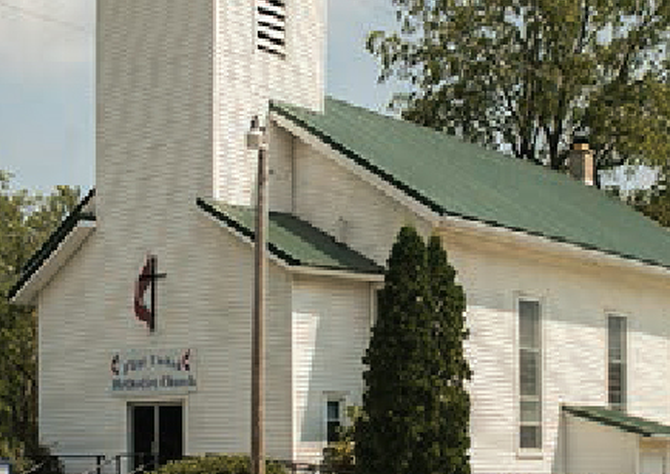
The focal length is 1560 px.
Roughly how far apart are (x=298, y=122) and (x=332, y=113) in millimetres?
2650

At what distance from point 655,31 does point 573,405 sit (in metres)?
24.4

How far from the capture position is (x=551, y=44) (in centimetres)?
5601

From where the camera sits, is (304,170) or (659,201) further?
(659,201)

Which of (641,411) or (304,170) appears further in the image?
(641,411)

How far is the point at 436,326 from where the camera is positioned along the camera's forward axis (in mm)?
25271

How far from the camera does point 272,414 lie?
93.8 feet

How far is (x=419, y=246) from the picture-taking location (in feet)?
83.0

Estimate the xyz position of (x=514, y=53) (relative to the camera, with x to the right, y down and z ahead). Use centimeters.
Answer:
(653, -667, 5652)

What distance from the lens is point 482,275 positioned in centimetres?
3223

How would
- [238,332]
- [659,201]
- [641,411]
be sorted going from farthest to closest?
[659,201], [641,411], [238,332]

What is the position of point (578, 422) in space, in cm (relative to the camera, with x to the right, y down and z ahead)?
(541, 412, 3459)

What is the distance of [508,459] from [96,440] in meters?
8.55

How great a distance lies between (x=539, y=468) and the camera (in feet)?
110

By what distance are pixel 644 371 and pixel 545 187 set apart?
5.92m

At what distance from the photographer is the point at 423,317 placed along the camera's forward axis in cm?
2508

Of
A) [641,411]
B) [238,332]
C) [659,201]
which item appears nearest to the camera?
[238,332]

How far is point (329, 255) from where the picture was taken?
29.9 meters

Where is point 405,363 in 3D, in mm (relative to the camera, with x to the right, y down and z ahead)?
(1117, 2013, 24740)

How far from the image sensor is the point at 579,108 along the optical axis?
5619 cm

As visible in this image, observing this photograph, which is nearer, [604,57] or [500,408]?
[500,408]

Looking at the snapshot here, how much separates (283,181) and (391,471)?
966cm

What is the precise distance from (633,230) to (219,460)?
19.7 meters
